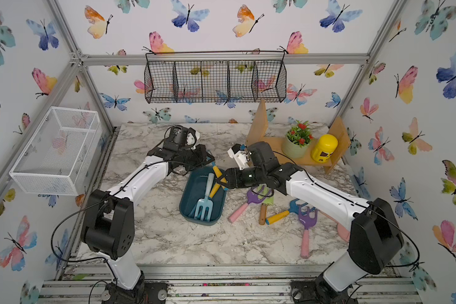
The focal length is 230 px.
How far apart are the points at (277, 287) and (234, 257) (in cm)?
16.9
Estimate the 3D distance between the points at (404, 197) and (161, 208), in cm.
88.3
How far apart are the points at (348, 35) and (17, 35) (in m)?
1.127
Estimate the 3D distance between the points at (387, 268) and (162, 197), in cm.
86.8
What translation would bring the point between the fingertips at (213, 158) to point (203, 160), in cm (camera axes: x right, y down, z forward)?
-3.4, 0.1, -10.9
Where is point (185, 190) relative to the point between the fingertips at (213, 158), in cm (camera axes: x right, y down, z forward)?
-11.1, 12.9, 4.8
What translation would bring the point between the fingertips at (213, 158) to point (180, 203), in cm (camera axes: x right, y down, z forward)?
-12.7, 17.2, 1.5
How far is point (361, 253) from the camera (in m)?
0.464
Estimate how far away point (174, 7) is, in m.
0.834
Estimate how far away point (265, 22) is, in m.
0.875
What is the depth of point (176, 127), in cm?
71.1
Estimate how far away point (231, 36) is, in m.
0.913
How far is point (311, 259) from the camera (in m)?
0.827
